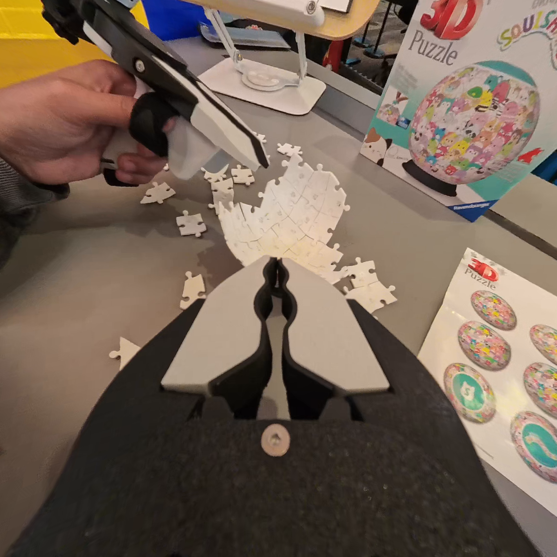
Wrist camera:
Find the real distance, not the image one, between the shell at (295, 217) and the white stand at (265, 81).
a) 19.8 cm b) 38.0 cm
b
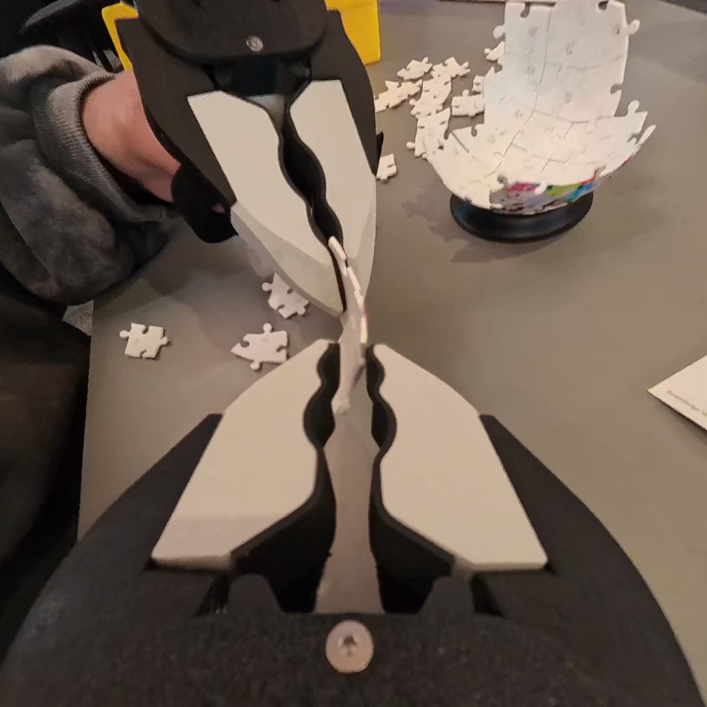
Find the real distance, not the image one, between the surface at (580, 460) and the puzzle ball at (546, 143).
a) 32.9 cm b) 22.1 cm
b
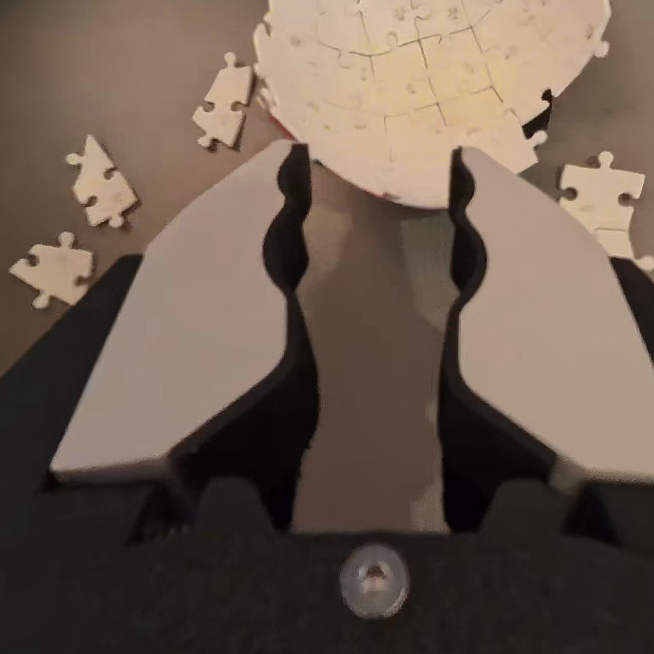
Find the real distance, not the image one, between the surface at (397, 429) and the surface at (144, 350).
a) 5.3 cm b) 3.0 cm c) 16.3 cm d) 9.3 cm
c
